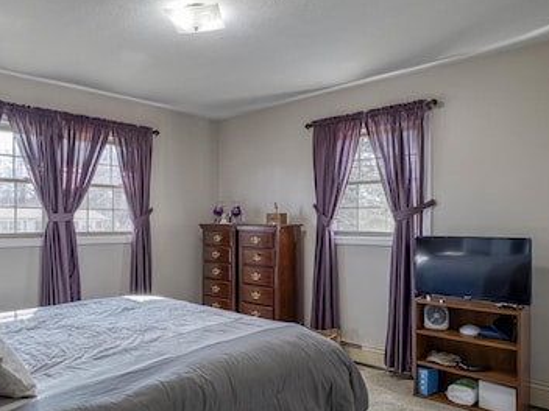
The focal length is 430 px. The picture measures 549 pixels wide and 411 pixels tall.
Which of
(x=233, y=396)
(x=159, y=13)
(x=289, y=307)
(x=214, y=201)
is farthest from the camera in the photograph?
(x=214, y=201)

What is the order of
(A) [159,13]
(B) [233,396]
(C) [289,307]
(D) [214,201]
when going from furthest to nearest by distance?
(D) [214,201]
(C) [289,307]
(A) [159,13]
(B) [233,396]

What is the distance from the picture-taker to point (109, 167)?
433cm

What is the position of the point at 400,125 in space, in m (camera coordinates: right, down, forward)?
(1.04, -0.69, 4.03)

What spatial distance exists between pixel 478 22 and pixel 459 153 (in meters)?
1.06

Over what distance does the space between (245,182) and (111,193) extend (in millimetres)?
1593

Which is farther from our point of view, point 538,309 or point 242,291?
point 242,291

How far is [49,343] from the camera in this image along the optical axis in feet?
6.14

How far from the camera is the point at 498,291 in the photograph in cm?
335

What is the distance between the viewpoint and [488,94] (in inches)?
147

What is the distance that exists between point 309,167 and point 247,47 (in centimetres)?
167

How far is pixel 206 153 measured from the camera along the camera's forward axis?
532 cm

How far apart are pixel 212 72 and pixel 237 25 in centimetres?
91

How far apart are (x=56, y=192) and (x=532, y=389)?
4143 mm

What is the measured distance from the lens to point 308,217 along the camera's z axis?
15.2ft

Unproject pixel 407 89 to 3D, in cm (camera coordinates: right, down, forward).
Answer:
(112, -101, 412)

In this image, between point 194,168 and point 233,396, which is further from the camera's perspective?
point 194,168

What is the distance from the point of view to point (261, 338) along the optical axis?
2.01 meters

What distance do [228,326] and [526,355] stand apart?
228 cm

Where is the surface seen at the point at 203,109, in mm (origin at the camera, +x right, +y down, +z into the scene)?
(-861, -1109, 4994)

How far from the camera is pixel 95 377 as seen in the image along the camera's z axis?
4.86 ft

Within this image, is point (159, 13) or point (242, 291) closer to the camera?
point (159, 13)

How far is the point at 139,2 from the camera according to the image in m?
2.50
